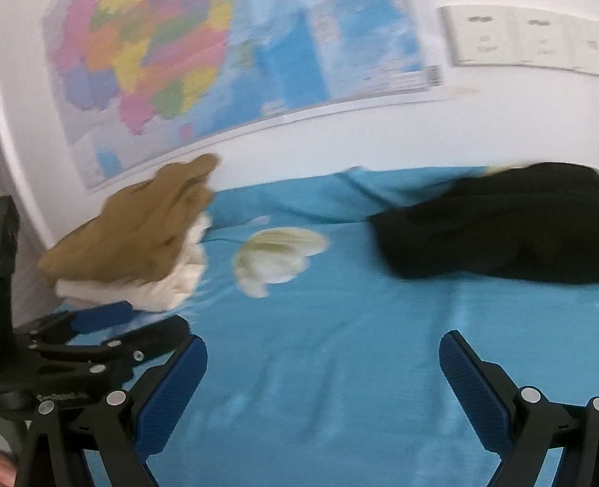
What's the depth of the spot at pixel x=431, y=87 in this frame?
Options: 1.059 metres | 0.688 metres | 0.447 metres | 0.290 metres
0.290 metres
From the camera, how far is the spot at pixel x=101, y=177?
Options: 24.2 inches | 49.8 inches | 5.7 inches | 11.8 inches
24.2 inches
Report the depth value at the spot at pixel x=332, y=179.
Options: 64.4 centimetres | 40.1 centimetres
40.1 centimetres
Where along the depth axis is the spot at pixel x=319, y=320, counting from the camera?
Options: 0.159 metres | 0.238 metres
0.238 metres
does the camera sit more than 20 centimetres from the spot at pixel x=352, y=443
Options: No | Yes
No
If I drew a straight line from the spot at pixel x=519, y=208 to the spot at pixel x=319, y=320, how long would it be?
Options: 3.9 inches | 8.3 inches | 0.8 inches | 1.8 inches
8.3 inches
